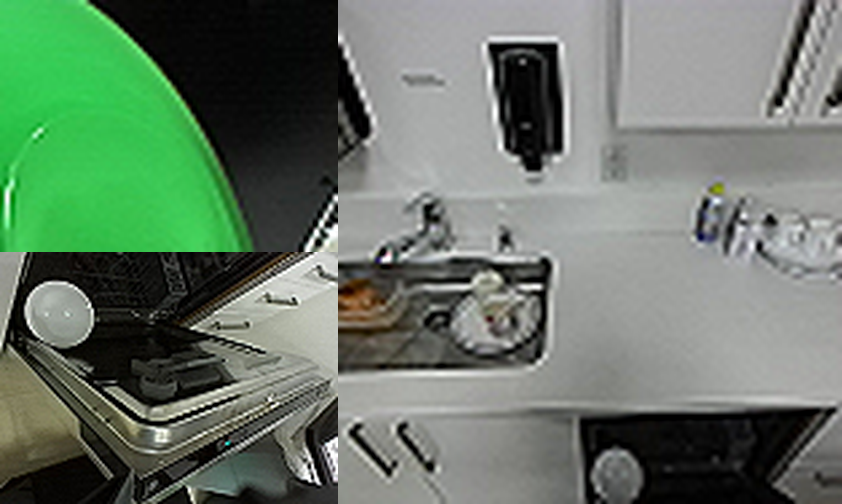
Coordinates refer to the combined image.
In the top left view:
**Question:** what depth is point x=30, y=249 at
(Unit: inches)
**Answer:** The distance between the lens and point x=30, y=249 is 7.3 inches.

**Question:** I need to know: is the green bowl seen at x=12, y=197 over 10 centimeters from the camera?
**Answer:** Yes

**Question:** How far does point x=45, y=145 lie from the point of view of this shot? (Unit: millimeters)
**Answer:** The range from the camera to point x=45, y=145 is 181 millimeters.

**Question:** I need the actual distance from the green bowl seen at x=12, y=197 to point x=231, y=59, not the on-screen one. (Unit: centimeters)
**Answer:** A string stretched from the green bowl seen at x=12, y=197 to point x=231, y=59 would measure 30.2 centimeters.

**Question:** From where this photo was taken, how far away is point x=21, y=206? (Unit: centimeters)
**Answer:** The camera is separated from point x=21, y=206 by 18.6 centimeters.

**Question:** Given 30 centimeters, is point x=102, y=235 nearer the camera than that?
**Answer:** Yes

